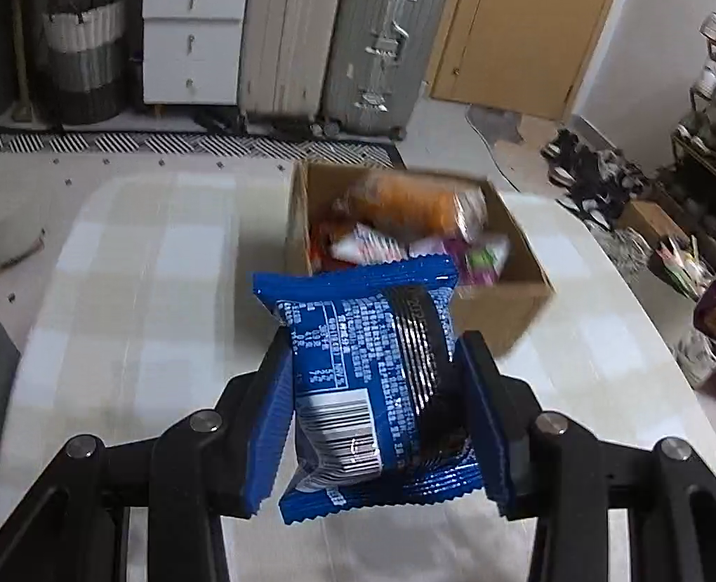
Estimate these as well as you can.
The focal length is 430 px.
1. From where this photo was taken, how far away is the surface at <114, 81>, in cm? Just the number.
141.5
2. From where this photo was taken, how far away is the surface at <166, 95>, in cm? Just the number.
145.4
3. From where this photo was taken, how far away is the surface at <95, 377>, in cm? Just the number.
33.9
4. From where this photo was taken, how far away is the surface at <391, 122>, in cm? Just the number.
170.1
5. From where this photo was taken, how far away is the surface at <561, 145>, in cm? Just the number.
201.9
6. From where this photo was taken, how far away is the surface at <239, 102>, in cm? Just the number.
153.3
